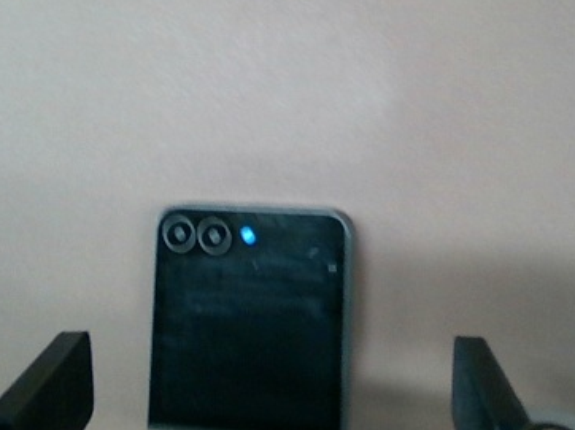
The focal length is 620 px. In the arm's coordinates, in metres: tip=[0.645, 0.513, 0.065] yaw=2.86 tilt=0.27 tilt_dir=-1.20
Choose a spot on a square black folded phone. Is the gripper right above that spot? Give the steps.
Square black folded phone: at (248, 324)
Going straight down, the gripper lands at: (312, 311)
Gap right in the image ~ -0.024 m
Gap up in the image ~ -0.005 m
Image right, in the arm's axes = (cos(yaw), sin(yaw)) = (cos(2.86), sin(2.86)) = (-0.961, 0.278)
Image up, in the arm's axes = (-sin(yaw), cos(yaw)) = (-0.278, -0.961)
Move = gap right * image right + gap up * image up = -0.024 * (-0.961, 0.278) + (-0.005) * (-0.278, -0.961) = (0.024, -0.002) m
New position = tip + move = (0.645, 0.513) + (0.024, -0.002) = (0.669, 0.511) m
Distance to move = sqrt(0.024**2 + (-0.002)**2) = 0.024 m
Lined up (within 0.02 m)? 0.024 >= 0.02, so no
